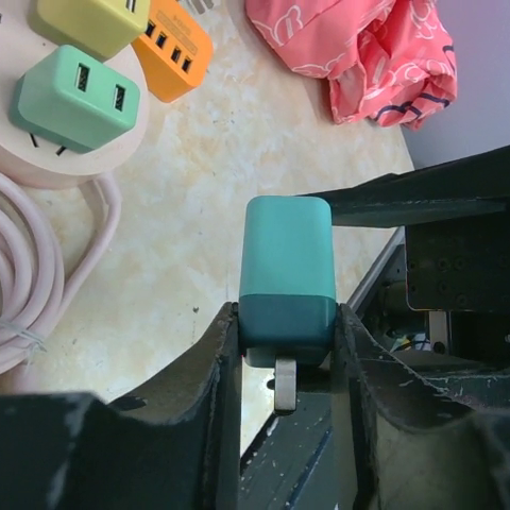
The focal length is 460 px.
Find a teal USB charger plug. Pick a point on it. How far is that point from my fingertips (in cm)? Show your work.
Where the fingertips would meet: at (288, 314), depth ≈ 14.9 cm
Teal USB charger plug: at (286, 302), depth ≈ 12.2 cm
Forward = object depth - fingertip depth = 12.2 - 14.9 = -2.7 cm
Right of the fingertips ≈ -0.1 cm
Down from the fingertips ≈ -0.7 cm
Total distance = √(forward² + right² + down²) = √((-2.7)² + (-0.1)² + (-0.7)²) = 2.8 cm
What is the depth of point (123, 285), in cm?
28.2
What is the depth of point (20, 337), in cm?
21.1
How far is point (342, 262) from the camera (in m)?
0.49
